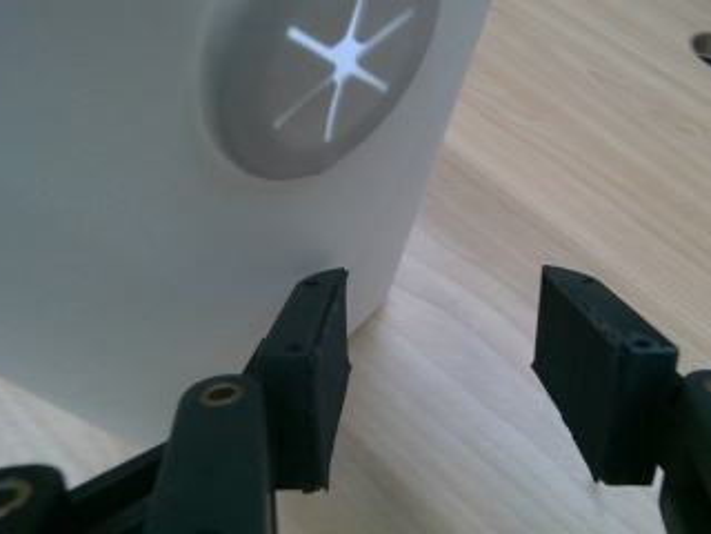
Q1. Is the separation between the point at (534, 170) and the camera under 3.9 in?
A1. no

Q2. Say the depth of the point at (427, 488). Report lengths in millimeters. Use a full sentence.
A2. Measured from the camera, the point at (427, 488) is 145 mm away.

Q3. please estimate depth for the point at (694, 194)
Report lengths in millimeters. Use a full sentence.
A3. In this image, the depth of the point at (694, 194) is roughly 219 mm.

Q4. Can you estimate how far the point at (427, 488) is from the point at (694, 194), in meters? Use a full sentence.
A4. The distance of the point at (694, 194) from the point at (427, 488) is about 0.191 m.

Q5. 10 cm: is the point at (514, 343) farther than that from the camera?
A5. yes

